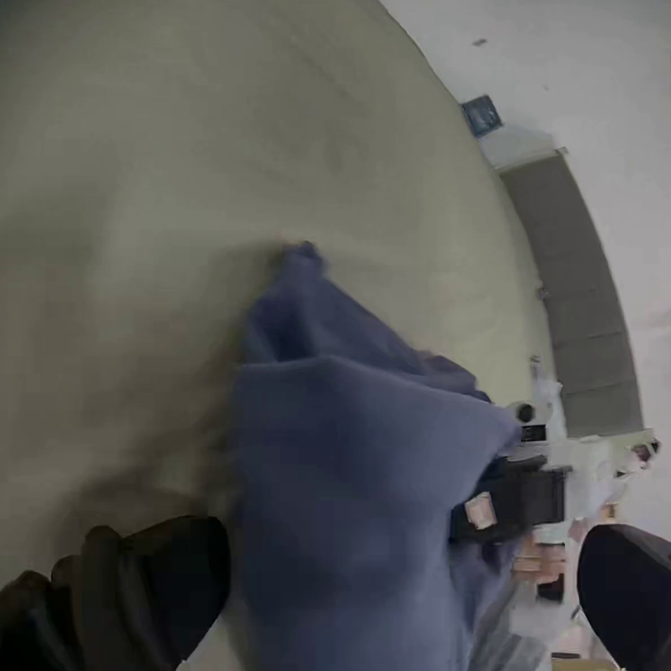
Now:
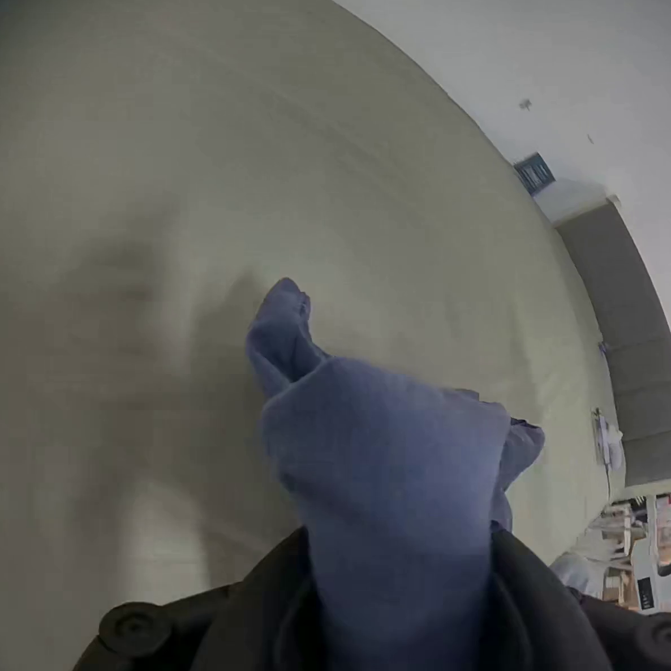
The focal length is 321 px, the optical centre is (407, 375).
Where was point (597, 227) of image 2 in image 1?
[544, 177]
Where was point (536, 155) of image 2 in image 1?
[485, 98]
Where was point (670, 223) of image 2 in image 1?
[619, 188]
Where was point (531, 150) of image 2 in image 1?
[481, 91]
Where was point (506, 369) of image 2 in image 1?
[418, 249]
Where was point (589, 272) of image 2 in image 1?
[530, 220]
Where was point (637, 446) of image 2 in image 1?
[576, 399]
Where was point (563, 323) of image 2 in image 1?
[500, 254]
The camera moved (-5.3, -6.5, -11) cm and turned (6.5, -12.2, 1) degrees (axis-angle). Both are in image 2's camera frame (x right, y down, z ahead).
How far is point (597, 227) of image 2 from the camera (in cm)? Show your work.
Same point in image 1: (544, 177)
Lens distortion: too large to triangulate
Depth by eye ≈ 110.4 cm
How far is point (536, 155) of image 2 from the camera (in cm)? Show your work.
Same point in image 1: (485, 98)
Lens distortion: too large to triangulate
Depth by eye ≈ 97.0 cm
